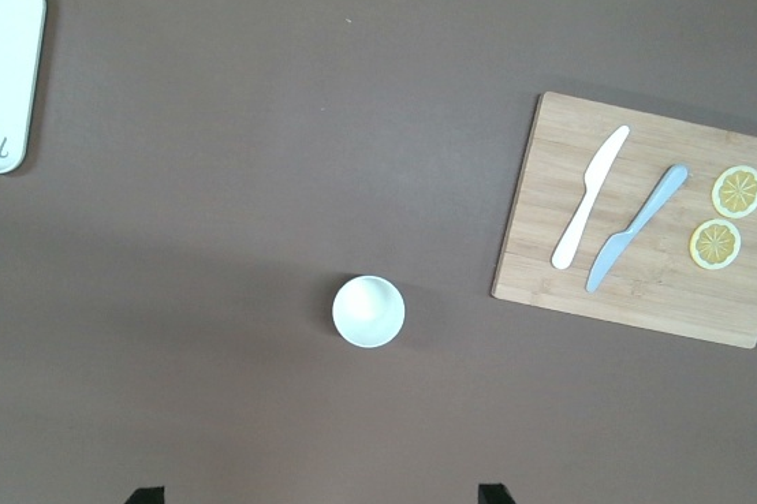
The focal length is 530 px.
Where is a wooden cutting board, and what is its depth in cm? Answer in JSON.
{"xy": [656, 288], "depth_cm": 62.7}
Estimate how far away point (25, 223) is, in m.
0.620
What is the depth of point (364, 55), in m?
0.591
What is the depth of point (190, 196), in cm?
61.6
